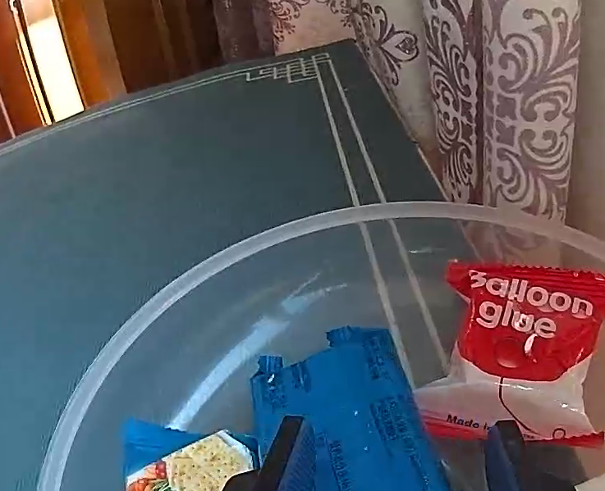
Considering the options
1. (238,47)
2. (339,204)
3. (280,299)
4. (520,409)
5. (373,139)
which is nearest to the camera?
(520,409)

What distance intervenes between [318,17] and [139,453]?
0.586 meters

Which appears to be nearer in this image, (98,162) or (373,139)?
(373,139)

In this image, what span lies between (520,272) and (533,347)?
0.085 feet

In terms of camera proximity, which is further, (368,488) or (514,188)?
(514,188)

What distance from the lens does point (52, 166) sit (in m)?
0.429

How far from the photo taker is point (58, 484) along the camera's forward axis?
0.133 m

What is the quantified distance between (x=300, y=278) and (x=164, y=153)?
0.226m

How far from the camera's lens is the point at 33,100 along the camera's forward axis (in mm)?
1344

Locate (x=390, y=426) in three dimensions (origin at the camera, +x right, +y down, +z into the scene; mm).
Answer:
(22, 47, 124)

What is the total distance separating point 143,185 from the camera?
34.7cm

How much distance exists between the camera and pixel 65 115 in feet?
4.889

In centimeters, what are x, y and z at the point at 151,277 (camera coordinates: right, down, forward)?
(-8.1, 1.5, 26.1)

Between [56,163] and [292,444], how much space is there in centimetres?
41.7

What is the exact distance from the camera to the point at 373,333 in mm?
159

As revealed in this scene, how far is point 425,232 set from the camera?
199 mm

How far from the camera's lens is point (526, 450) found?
9.2 centimetres

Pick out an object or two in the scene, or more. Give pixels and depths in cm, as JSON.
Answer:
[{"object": "cracker packet", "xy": [183, 475], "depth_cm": 13.8}, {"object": "blue snack packet", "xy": [364, 467], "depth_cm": 11.5}, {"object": "red balloon glue packet", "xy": [528, 352], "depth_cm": 13.9}]
